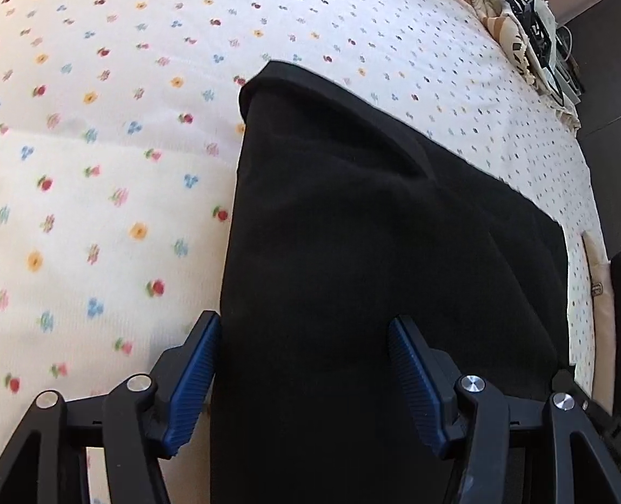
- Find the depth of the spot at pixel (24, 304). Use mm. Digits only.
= 94
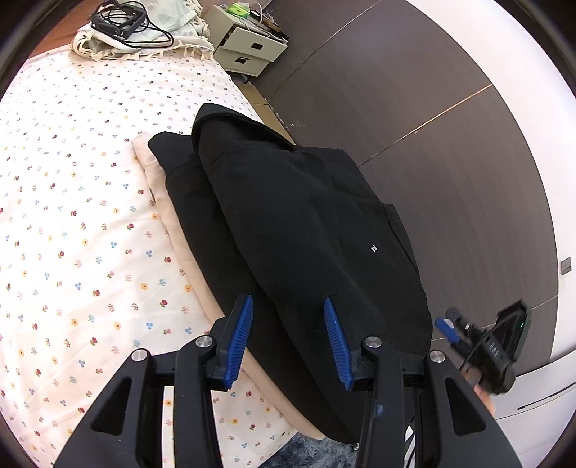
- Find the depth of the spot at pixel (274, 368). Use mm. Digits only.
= 142
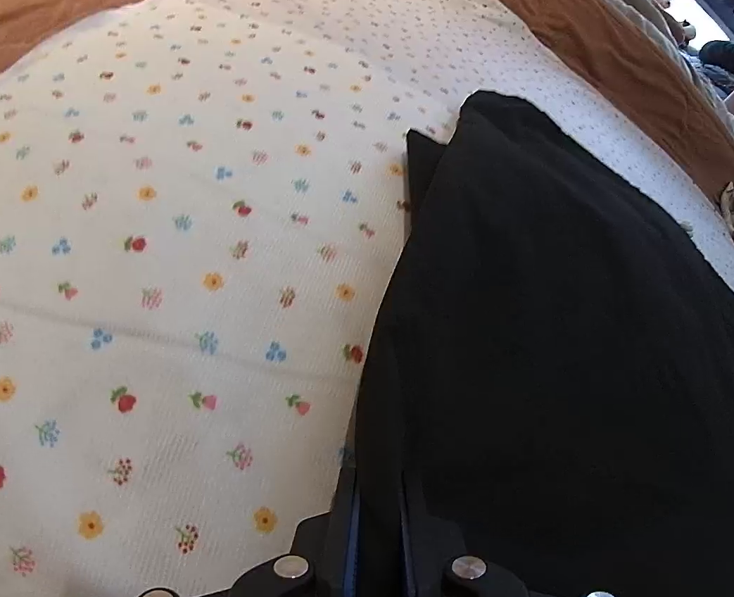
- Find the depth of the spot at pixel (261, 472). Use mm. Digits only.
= 109
